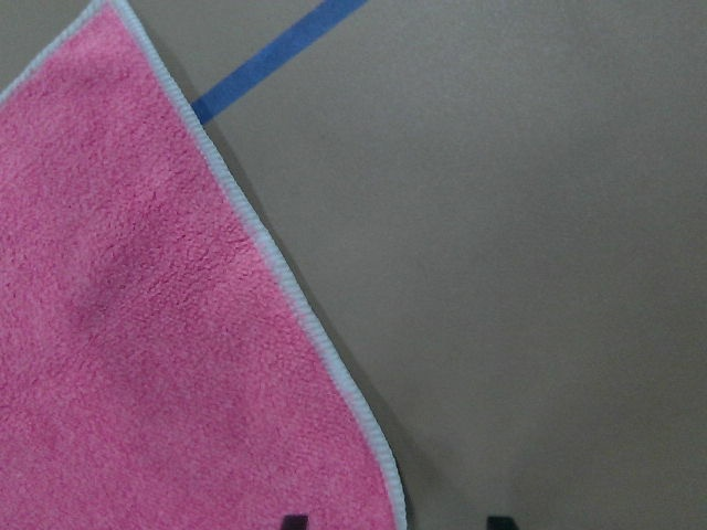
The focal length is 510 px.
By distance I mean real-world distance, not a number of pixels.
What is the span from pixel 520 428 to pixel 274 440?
8.3 cm

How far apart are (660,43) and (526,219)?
0.063 m

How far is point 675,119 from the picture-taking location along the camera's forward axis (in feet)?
0.480

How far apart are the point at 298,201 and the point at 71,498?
0.153 meters

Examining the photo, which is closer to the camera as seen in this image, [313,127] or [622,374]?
[622,374]

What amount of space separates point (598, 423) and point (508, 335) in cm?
3.6

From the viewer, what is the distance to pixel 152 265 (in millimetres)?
200

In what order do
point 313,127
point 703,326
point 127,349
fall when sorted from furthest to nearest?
point 127,349
point 313,127
point 703,326

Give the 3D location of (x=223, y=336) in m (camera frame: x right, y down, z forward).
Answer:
(-0.048, 0.027, 0.188)

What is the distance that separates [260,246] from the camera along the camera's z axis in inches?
7.29

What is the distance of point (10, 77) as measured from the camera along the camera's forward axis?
22.8cm

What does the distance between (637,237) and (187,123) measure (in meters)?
0.161

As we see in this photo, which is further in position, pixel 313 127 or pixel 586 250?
pixel 313 127

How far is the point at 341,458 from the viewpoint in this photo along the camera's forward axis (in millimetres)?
172

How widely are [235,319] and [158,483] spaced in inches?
2.75

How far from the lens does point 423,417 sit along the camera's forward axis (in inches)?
6.56

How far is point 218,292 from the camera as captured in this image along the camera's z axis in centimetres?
19.0

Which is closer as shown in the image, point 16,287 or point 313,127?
point 313,127

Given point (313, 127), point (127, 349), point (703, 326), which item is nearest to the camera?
point (703, 326)

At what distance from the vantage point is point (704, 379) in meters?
0.143

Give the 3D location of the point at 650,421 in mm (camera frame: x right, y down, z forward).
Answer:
(86, 46, 147)

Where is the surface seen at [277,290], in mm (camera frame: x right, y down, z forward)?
(-27, 10, 182)

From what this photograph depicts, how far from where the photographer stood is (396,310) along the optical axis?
17.0 centimetres
